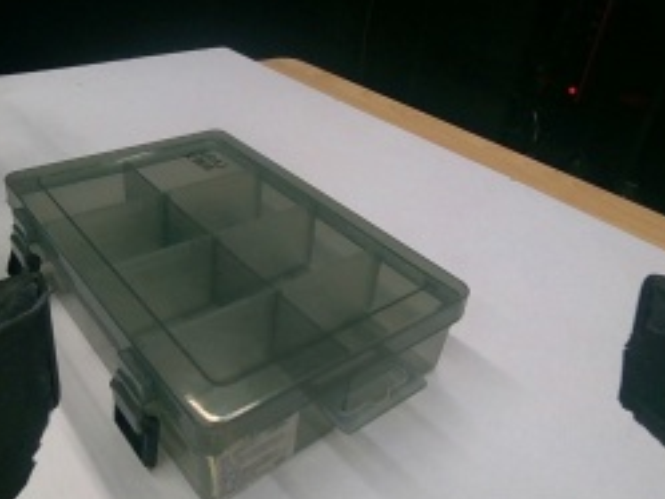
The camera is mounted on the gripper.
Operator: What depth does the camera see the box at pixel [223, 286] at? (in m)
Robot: 0.278 m.
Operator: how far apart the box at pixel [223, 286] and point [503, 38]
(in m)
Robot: 1.513 m.
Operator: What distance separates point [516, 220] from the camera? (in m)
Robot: 0.406 m.
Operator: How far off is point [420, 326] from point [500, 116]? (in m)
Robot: 1.553 m.
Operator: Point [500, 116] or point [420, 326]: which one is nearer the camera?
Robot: Point [420, 326].
